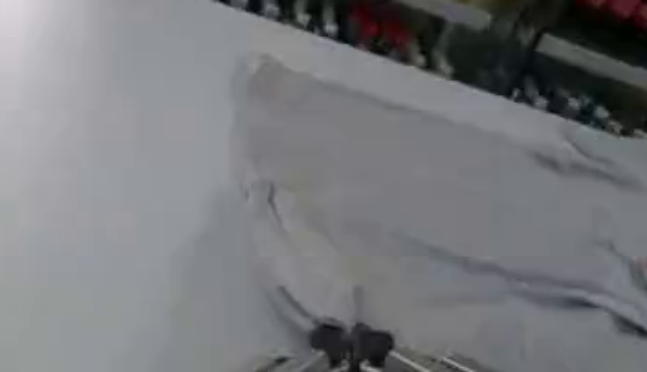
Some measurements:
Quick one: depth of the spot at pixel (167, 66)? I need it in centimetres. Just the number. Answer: 44.1
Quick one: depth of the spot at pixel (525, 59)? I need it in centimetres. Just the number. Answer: 128.3
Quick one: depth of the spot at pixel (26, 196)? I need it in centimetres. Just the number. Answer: 28.1
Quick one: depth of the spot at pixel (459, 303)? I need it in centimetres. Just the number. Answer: 31.3
